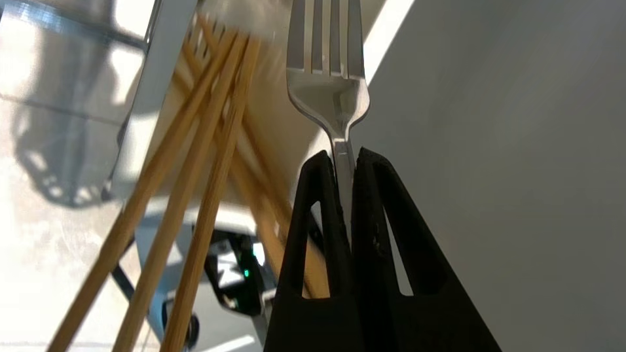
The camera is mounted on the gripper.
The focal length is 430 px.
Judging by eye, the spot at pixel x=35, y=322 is 94.0 centimetres from the camera.
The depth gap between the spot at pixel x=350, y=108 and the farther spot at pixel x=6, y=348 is 82.4 centimetres.
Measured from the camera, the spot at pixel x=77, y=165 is 76.3 centimetres away.
